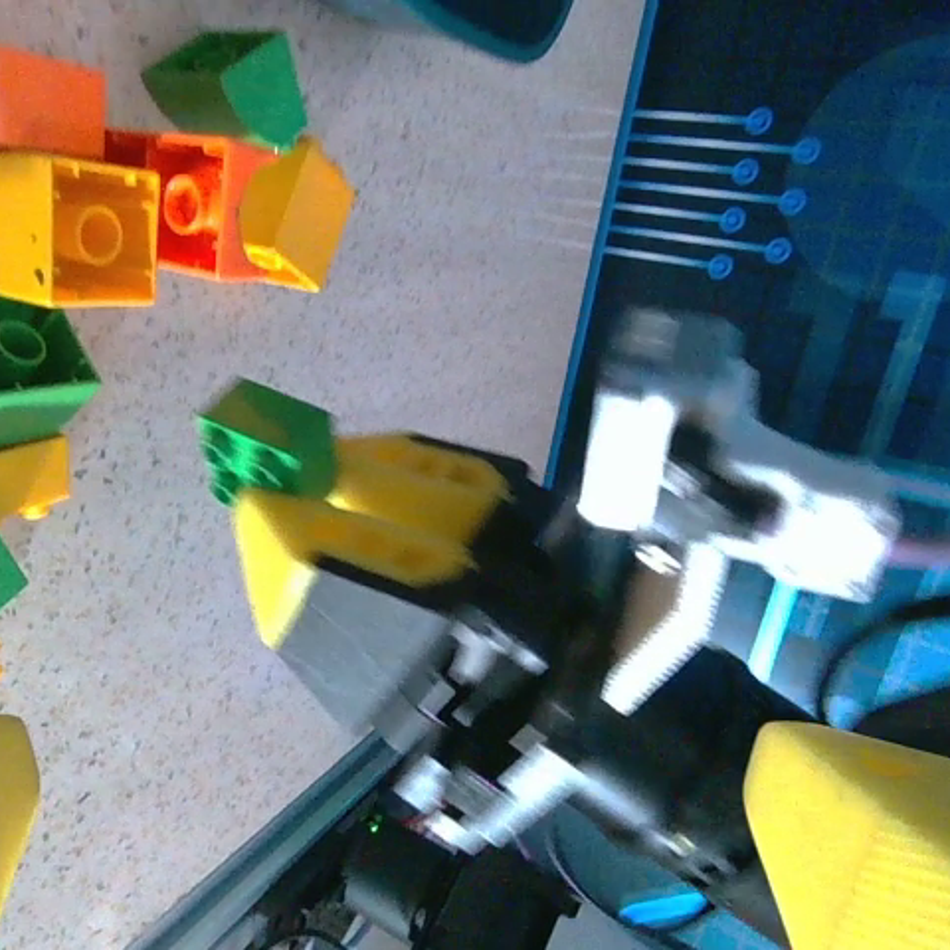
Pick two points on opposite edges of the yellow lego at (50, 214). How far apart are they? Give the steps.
Physical size ~ 3.1 cm
Edges: (44, 305), (55, 157)
Size in pixels = sqrt((55 - 44)**2 + (305 - 157)**2) = 148 px
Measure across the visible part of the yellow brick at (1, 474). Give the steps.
Physical size ~ 1.9 cm
Edges: (0, 449), (4, 517)
Size in pixels = sqrt((4 - 0)**2 + (517 - 449)**2) = 68 px
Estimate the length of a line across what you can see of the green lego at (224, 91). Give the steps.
Physical size ~ 4.4 cm
Edges: (149, 91), (299, 91)
Size in pixels = 299 - 149 = 150 px
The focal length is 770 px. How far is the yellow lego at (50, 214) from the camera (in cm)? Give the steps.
Depth = focal length * physical size / size in pixels = 770 * 3.1 / 148 = 16.1 cm
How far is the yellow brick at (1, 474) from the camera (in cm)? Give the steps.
Depth = focal length * physical size / size in pixels = 770 * 1.9 / 68 = 21.5 cm
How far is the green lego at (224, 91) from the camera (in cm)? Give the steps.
Depth = focal length * physical size / size in pixels = 770 * 4.4 / 150 = 22.6 cm
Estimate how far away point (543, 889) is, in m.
0.453
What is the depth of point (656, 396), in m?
0.145
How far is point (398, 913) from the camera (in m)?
0.473
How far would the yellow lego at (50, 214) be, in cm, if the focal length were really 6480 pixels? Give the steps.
Depth = focal length * physical size / size in pixels = 6480 * 3.1 / 148 = 135.7 cm
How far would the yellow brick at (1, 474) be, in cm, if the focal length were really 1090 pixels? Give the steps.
Depth = focal length * physical size / size in pixels = 1090 * 1.9 / 68 = 30.5 cm
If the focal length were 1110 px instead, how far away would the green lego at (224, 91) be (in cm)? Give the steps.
Depth = focal length * physical size / size in pixels = 1110 * 4.4 / 150 = 32.6 cm
